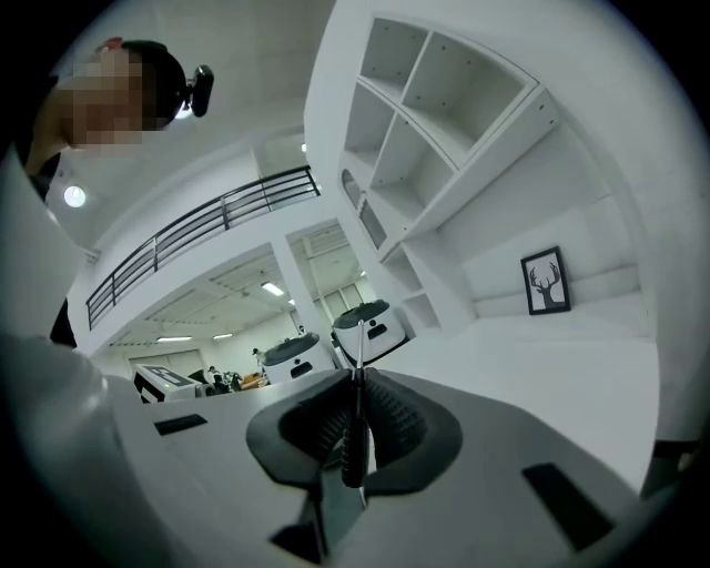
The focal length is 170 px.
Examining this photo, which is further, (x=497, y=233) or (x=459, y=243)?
(x=459, y=243)

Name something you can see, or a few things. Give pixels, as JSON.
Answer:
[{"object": "screwdriver", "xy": [353, 444]}]

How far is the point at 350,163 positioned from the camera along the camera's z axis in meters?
0.846

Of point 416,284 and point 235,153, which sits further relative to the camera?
point 235,153

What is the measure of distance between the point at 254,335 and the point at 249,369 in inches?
45.77

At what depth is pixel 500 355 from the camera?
402 mm

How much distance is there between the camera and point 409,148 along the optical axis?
61.3 centimetres

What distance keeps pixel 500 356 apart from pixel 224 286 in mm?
4018

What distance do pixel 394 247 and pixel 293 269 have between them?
5.249 feet

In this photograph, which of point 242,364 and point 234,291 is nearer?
point 234,291

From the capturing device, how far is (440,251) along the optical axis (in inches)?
31.19

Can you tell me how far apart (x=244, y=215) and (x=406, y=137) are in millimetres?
2719

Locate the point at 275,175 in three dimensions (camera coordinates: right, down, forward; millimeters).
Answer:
(-1514, -2017, 2527)

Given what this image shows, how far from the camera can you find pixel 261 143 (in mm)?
2441

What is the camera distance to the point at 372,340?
1.307 meters

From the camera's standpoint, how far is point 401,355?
0.826 meters

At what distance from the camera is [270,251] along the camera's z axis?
2.444 m

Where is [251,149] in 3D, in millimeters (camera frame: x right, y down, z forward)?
(-2153, -2751, 2434)
